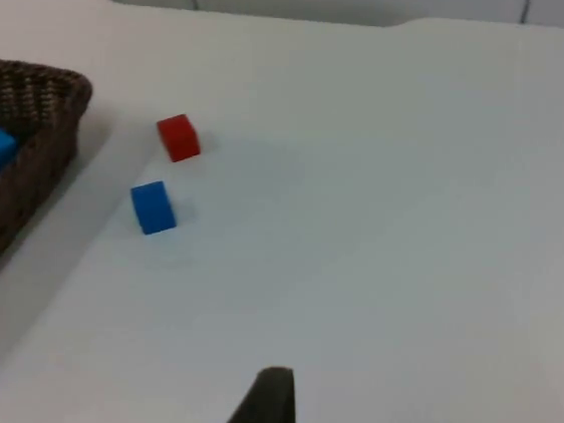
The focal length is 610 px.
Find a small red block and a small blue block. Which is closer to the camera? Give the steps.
Small red block: at (177, 131), depth ≈ 56.1 cm
Small blue block: at (153, 206), depth ≈ 50.1 cm
Compare the depths: 50.1 < 56.1
Answer: small blue block
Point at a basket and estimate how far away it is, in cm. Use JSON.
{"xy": [43, 98], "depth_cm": 56.8}
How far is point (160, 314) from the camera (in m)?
0.464
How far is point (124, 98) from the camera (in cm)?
64.3
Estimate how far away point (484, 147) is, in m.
0.579
